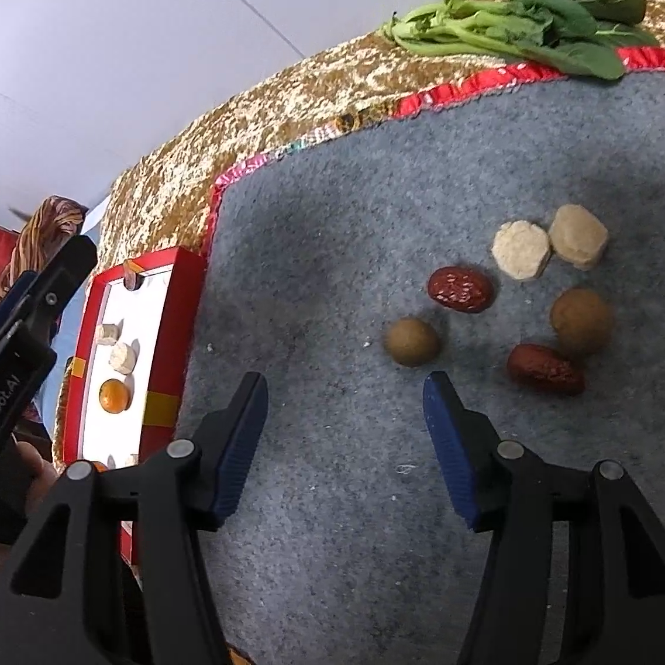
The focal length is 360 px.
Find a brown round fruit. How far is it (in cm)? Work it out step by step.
Location: (412, 342)
Edges: (399, 318), (422, 364)
Size in pixels = √((422 − 399)² + (364 − 318)²) = 51 px
Physical size ≈ 2.2 cm
Depth = focal length × physical size / size in pixels = 360 × 2.2 / 51 = 15.5 cm
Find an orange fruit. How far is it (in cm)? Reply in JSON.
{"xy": [115, 395], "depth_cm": 27.3}
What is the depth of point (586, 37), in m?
0.122
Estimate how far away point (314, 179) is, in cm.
22.2
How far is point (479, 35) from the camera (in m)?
0.168
